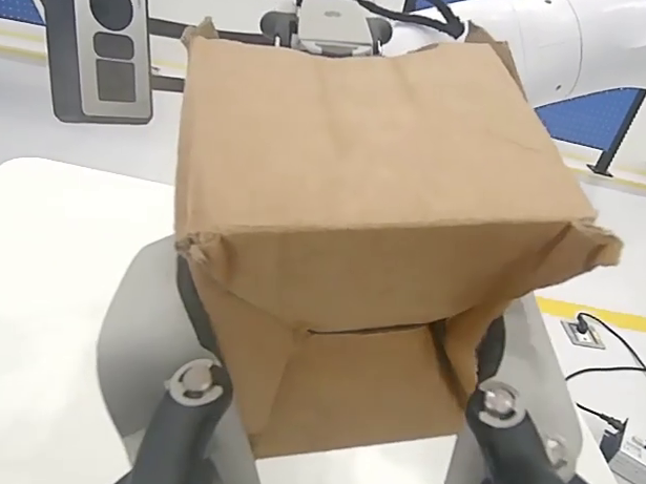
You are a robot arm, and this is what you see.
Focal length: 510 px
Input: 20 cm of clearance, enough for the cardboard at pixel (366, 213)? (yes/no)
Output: Yes
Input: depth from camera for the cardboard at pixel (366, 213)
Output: 9.1 cm
